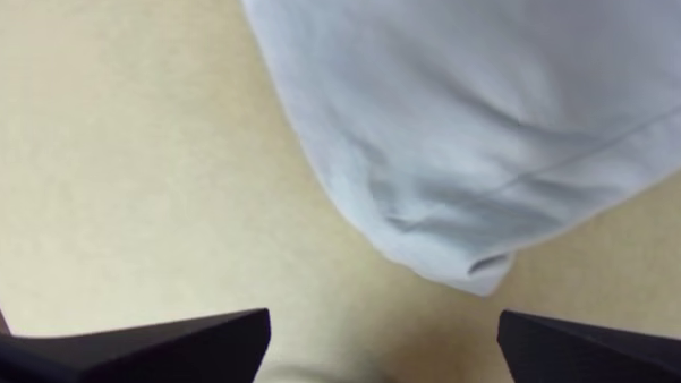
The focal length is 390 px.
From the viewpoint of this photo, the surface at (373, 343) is 180 mm away.
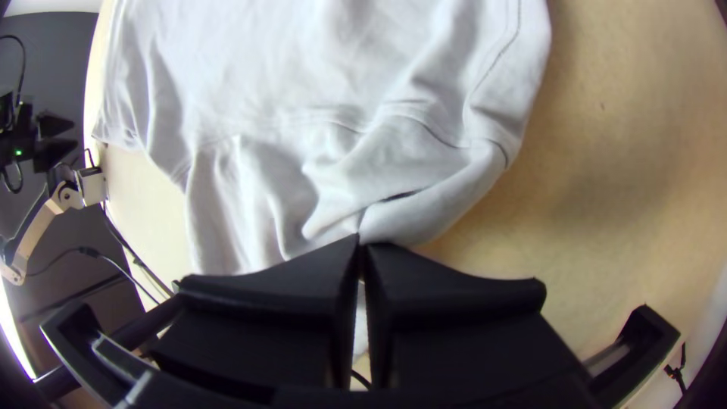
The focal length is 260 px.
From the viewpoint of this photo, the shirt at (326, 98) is 126 mm away.
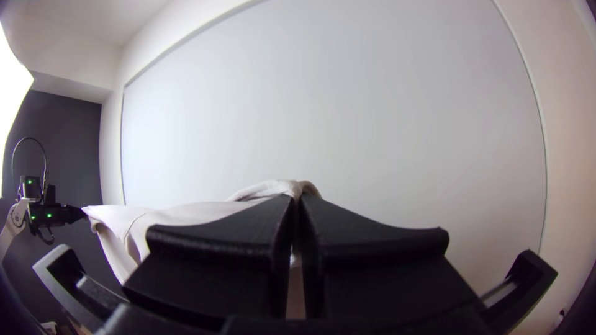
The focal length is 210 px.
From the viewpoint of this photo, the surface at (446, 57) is 424 mm away.
